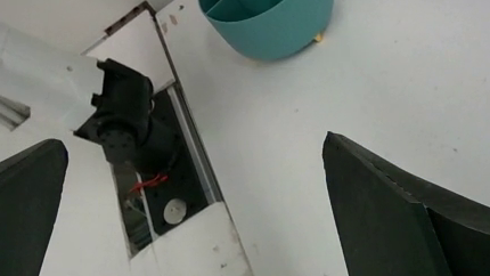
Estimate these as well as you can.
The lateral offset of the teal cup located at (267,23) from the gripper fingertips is 6.8 cm right.
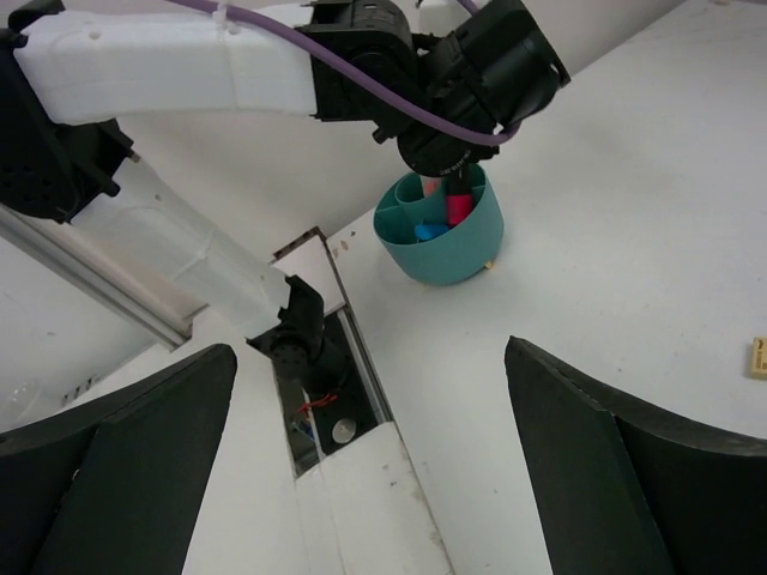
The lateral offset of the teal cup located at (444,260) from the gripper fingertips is 7.3 cm right.
